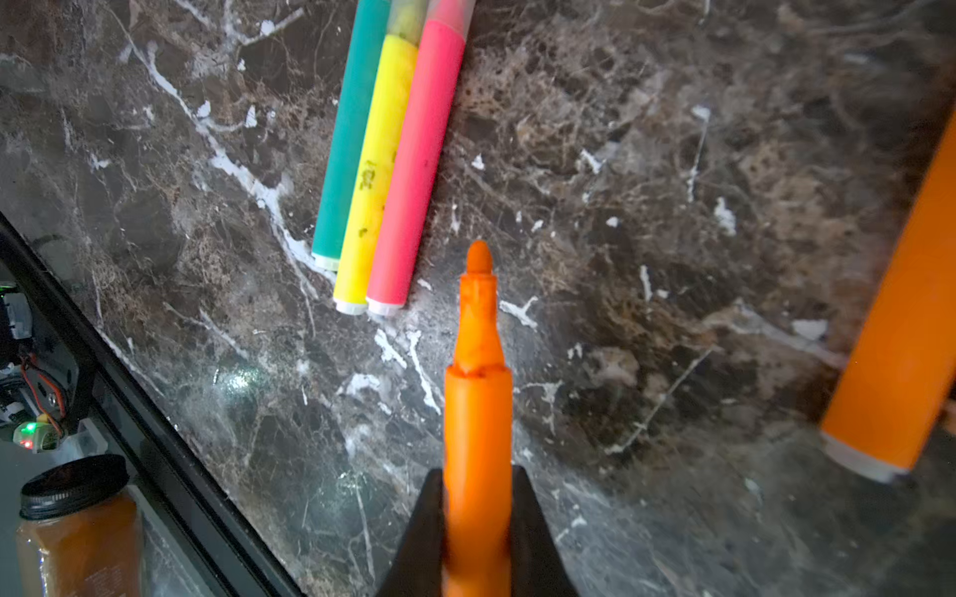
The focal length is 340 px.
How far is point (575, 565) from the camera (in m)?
0.12
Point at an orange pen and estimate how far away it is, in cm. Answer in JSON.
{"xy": [476, 564], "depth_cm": 7.1}
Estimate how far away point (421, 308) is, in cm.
13.7
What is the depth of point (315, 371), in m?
0.16
